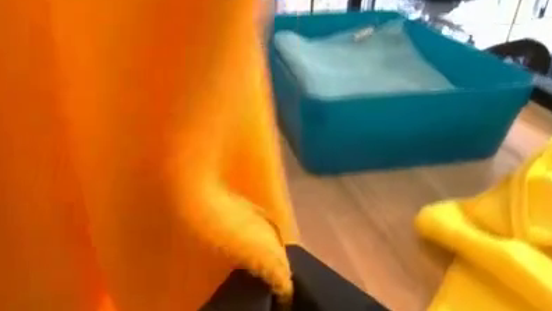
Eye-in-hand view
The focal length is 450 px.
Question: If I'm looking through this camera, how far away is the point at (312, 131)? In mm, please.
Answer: about 337 millimeters

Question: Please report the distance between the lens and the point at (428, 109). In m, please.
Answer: about 0.341 meters

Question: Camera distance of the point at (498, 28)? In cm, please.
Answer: about 360.7 centimeters

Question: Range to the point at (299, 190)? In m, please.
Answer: about 0.338 meters

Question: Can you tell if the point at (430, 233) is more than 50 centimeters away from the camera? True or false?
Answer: false

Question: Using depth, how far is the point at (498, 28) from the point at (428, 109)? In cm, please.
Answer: about 373.0 centimeters

